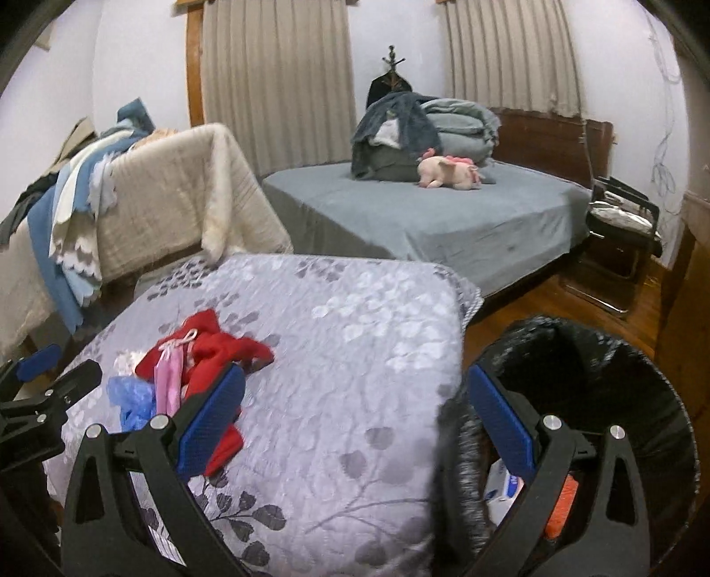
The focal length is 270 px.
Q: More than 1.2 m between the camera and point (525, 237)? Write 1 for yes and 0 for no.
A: 0
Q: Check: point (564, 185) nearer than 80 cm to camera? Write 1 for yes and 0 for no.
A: 0
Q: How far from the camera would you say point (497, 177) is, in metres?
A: about 1.377 m
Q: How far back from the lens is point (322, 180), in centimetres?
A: about 146.6 cm
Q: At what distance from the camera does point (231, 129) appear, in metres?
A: about 1.909 m
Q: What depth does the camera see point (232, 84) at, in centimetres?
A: about 167.7 cm
